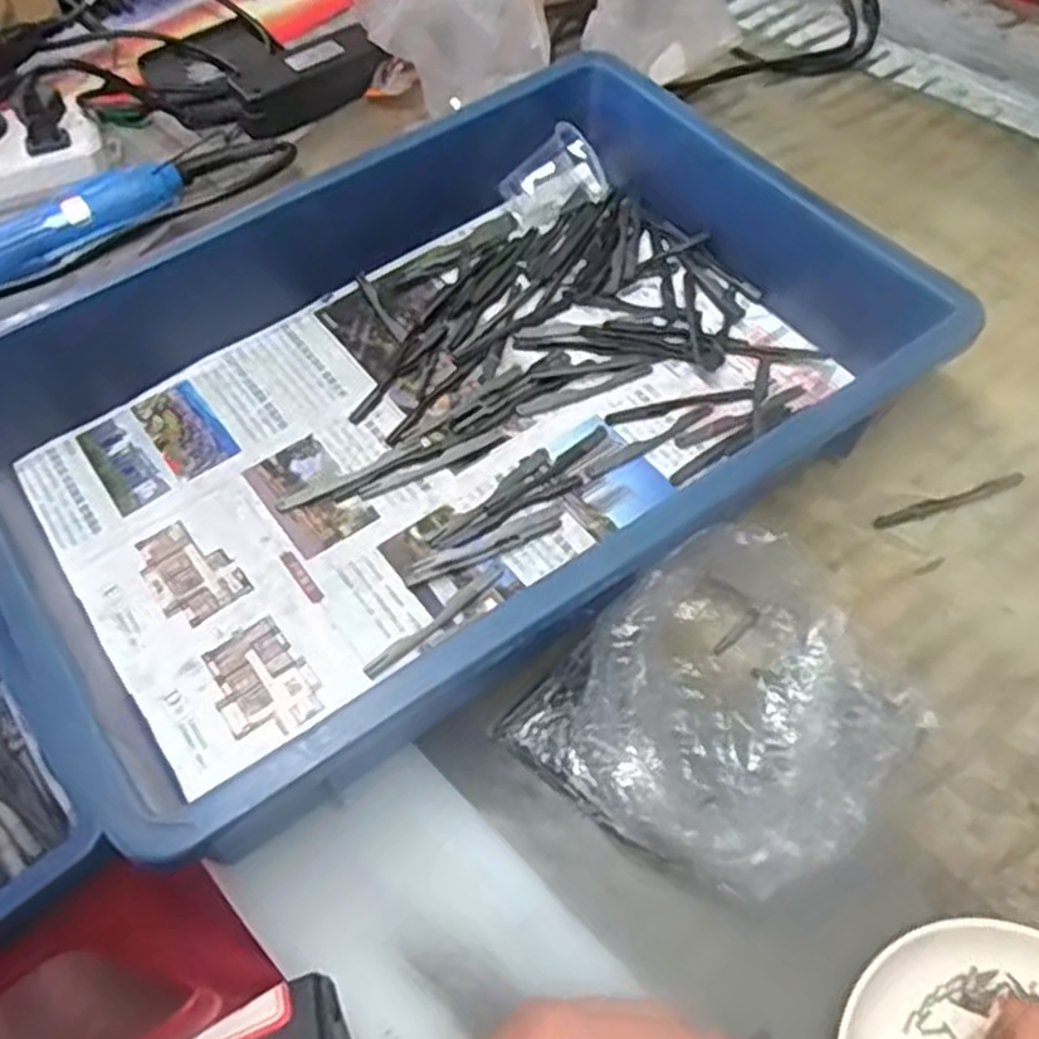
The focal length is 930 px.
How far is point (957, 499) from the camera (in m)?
0.461
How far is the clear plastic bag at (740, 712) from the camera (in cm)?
37.9
